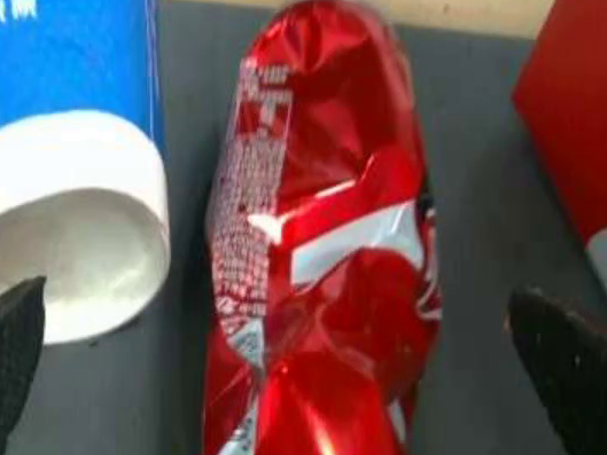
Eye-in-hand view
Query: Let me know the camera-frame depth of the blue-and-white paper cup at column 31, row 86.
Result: 12 cm
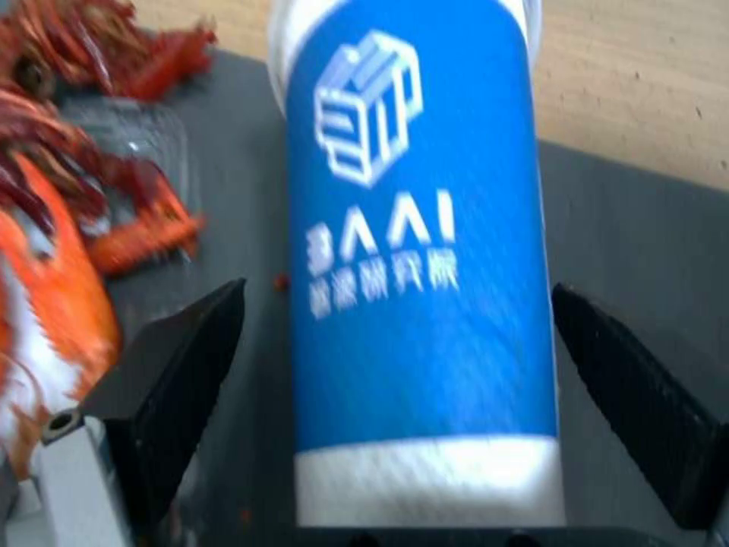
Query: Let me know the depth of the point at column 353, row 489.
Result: 7 cm
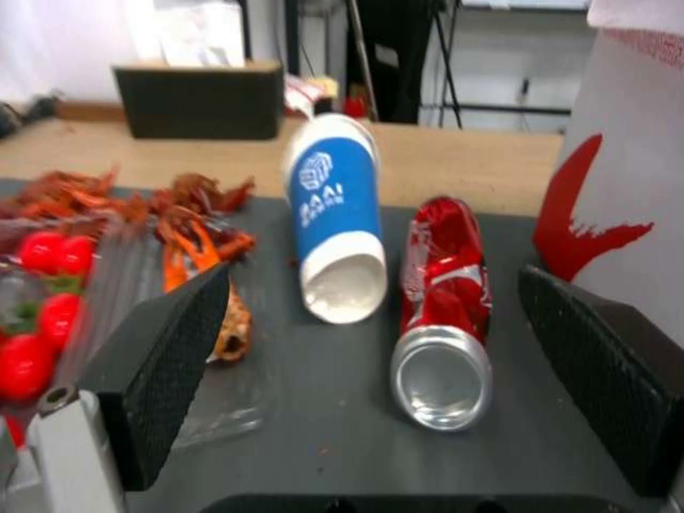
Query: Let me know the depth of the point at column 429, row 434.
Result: 20 cm
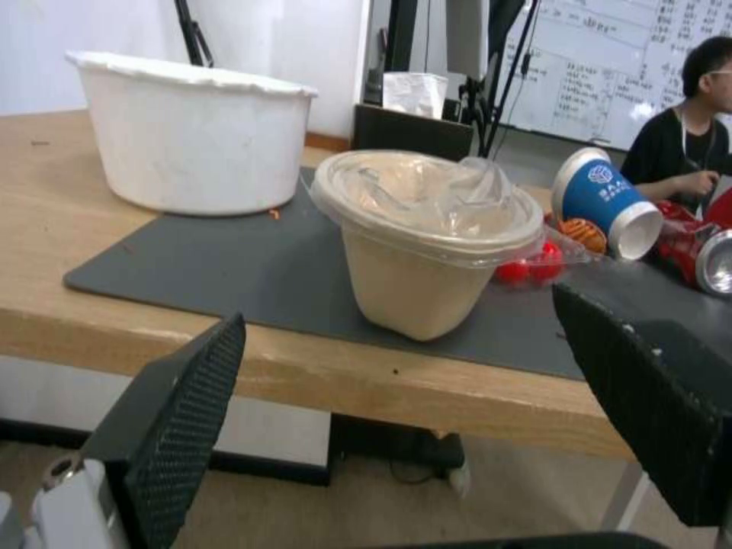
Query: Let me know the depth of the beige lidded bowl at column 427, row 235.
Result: 16 cm
